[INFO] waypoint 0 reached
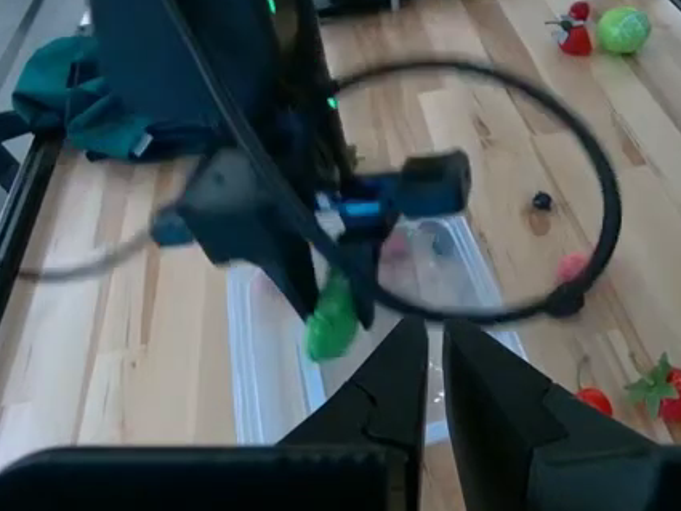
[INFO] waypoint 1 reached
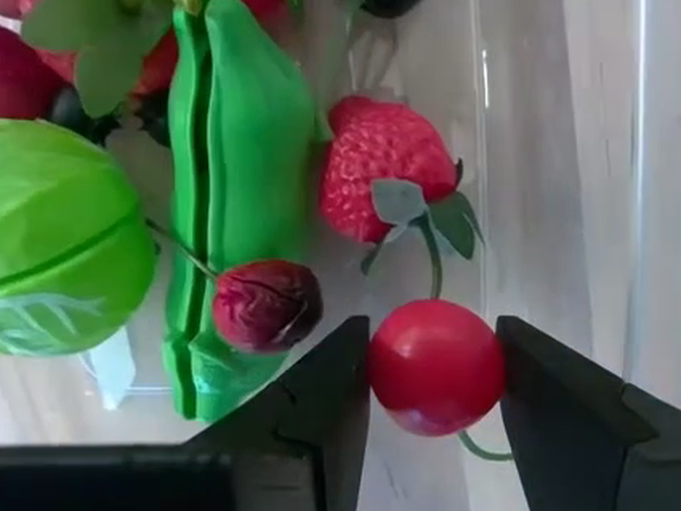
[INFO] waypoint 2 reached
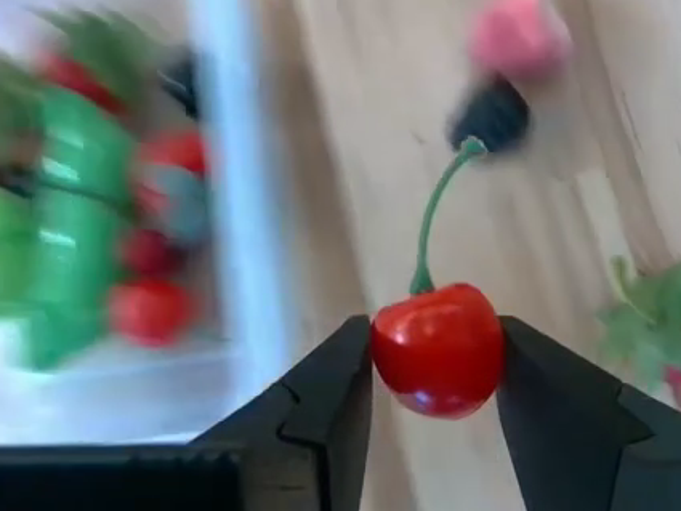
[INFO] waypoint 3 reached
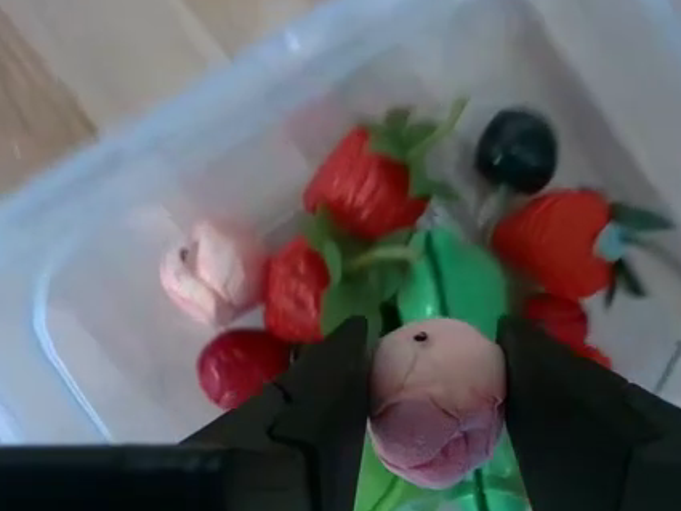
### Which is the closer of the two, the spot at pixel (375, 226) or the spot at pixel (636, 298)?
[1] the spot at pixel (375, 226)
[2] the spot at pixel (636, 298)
[1]

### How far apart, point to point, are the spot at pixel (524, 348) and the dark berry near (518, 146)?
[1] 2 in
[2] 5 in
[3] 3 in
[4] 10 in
[3]

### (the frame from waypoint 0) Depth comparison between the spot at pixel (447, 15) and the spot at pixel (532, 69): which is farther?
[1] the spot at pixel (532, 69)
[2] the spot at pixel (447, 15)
[2]

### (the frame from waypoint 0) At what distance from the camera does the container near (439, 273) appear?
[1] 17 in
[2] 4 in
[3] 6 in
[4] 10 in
[1]

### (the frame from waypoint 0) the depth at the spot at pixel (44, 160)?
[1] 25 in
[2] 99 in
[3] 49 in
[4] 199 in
[1]

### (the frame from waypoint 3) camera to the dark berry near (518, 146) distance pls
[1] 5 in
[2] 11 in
[1]

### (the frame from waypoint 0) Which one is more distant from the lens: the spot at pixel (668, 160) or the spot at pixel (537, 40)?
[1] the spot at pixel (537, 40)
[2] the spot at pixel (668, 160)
[1]

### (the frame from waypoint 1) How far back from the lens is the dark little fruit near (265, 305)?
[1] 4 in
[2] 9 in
[1]

